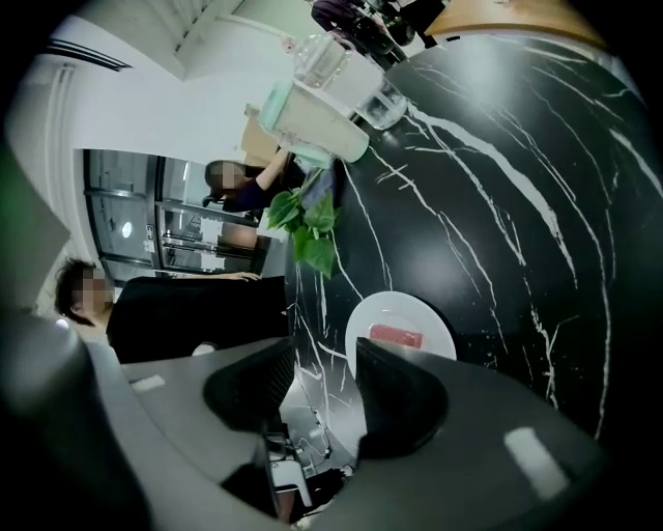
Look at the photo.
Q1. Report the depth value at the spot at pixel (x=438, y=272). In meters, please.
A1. about 0.142 m

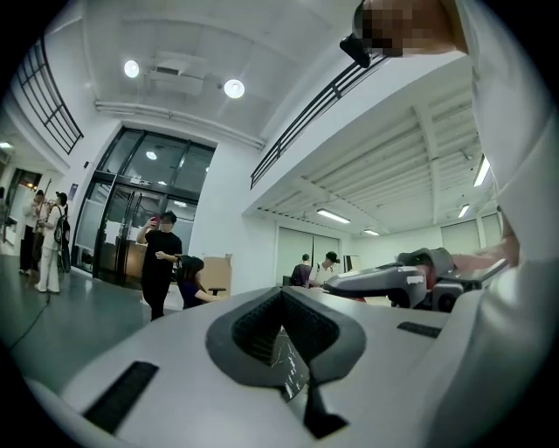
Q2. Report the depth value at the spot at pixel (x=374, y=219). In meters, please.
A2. about 3.680 m

